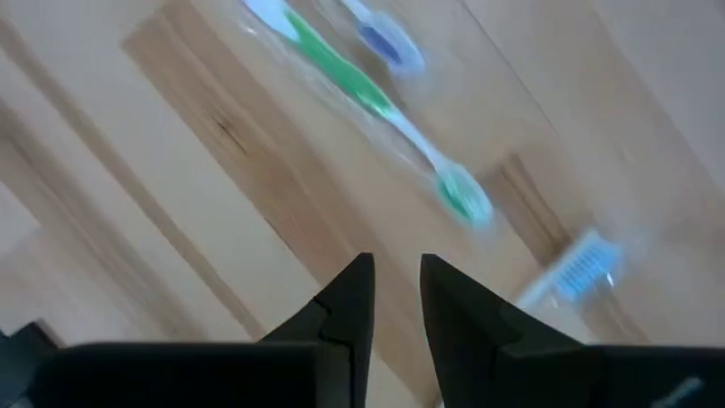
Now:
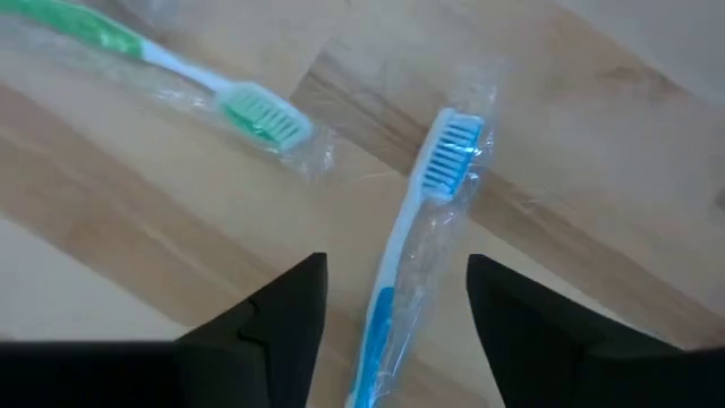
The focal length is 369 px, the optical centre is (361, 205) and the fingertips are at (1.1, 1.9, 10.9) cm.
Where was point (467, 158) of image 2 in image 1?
[597, 275]
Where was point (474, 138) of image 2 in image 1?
[607, 263]
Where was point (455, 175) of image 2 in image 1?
[584, 285]
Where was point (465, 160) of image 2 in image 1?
[595, 276]
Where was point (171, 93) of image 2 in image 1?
[400, 155]
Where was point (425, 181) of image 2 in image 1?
[559, 279]
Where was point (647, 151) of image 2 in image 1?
out of view
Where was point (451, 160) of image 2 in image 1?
[584, 272]
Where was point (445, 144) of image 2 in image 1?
[584, 259]
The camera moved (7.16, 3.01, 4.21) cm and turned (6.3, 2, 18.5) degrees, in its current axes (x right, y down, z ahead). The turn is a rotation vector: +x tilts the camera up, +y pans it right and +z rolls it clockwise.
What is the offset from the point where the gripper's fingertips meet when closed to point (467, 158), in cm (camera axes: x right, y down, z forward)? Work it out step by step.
Same point in image 1: (597, 275)
Lens distortion: small
With the camera's turn undone = (597, 275) rotated by (-6.3, -2, -18.5) degrees = (599, 238)
Parallax in x = 599 - 467 = 132 px
Pixels from centre = 599 - 361 = 238 px
Depth = (focal length · move right - pixels from centre · move ahead) / parallax = (369 · 7.16 - 238 · 4.21) / 132 = (2642.04 - 1001.98) / 132 = 1640.06 / 132 = 12.4 cm
Right of the camera = (x - centre x) · depth / focal length = (467 - 361) · 12.4 / 369 = 3.6 cm
Down from the camera = (y - centre y) · depth / focal length = (158 - 205) · 12.4 / 369 = -1.6 cm
From the fingertips = (right, down, depth) - fingertips = (3.6, -1.6, 12.4) - (1.1, 1.9, 10.9) = (2.5, -3.5, 1.5) cm
If I closed now, would that point be between the fingertips? no
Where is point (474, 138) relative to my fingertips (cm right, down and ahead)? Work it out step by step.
Same point in image 1: (607, 263)
Lens distortion: small
With the camera's turn undone = (607, 263) rotated by (-6.3, -2, -18.5) degrees = (604, 224)
Parallax in x = 604 - 474 = 130 px
Pixels from centre = 604 - 361 = 243 px
Depth = (focal length · move right - pixels from centre · move ahead) / parallax = (369 · 7.16 - 243 · 4.21) / 130 = (2642.04 - 1023.03) / 130 = 1619.01 / 130 = 12.5 cm
Right of the camera = (x - centre x) · depth / focal length = (474 - 361) · 12.5 / 369 = 3.8 cm
Down from the camera = (y - centre y) · depth / focal length = (138 - 205) · 12.5 / 369 = -2.3 cm
From the fingertips = (right, down, depth) - fingertips = (3.8, -2.3, 12.5) - (1.1, 1.9, 10.9) = (2.7, -4.2, 1.6) cm
If I closed now, would that point be between the fingertips? no
